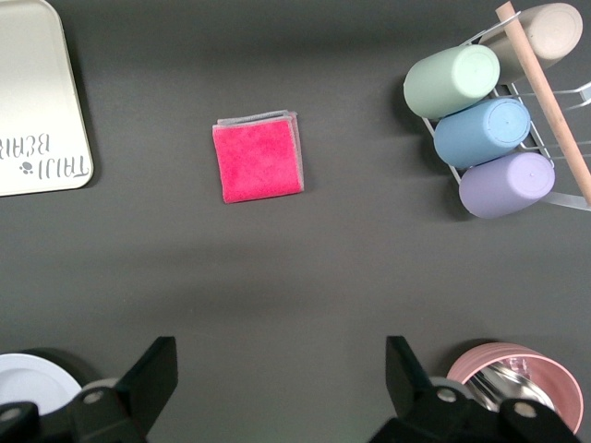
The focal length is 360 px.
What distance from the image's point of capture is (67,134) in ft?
1.760

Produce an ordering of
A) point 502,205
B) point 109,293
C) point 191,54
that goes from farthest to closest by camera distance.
point 109,293
point 191,54
point 502,205

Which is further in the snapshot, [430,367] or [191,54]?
[430,367]

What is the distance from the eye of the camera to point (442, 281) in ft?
1.893

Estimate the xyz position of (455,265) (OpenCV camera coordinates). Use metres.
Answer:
(0.252, 0.068, 0.571)

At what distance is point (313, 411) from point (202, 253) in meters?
0.342

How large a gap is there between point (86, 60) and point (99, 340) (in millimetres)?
450

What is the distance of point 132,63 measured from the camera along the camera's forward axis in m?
0.517

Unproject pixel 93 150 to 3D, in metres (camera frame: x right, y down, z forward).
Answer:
(-0.314, -0.110, 0.544)

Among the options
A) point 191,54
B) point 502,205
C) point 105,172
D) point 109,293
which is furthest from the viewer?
point 109,293

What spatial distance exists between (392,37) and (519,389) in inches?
22.22

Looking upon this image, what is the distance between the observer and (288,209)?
21.94 inches

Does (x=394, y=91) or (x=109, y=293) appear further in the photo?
(x=109, y=293)

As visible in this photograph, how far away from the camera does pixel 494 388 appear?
1.820 feet

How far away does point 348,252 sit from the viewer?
57.0cm

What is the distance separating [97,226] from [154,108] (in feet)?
0.690

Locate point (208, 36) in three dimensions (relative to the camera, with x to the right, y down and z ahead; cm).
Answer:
(-12.9, -26.7, 50.9)

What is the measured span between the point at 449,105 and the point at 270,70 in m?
0.255

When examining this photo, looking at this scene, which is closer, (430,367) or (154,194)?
(154,194)

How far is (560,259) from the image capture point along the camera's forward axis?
56.8cm

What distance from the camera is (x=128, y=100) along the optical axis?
1.732 ft

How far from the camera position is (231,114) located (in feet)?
1.738

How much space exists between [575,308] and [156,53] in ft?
2.531
